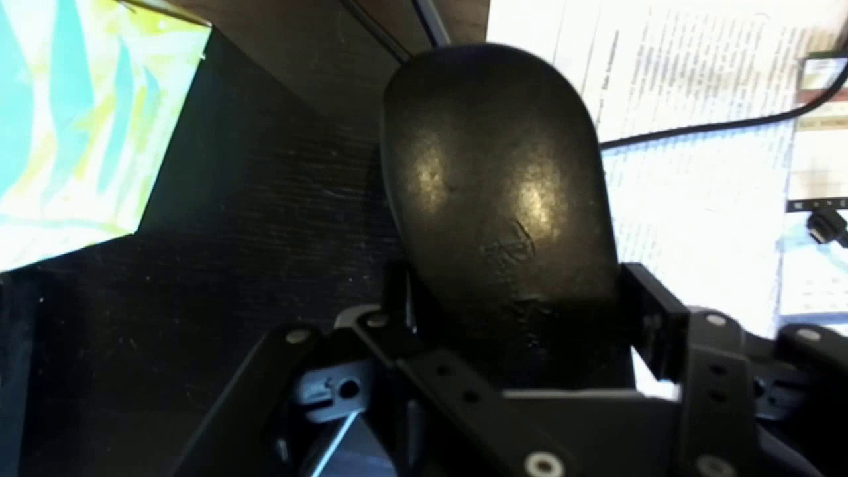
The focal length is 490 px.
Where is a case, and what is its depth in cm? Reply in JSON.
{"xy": [497, 152], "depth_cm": 15.0}
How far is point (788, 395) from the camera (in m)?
0.113
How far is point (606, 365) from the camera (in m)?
0.147
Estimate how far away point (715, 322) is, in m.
0.120
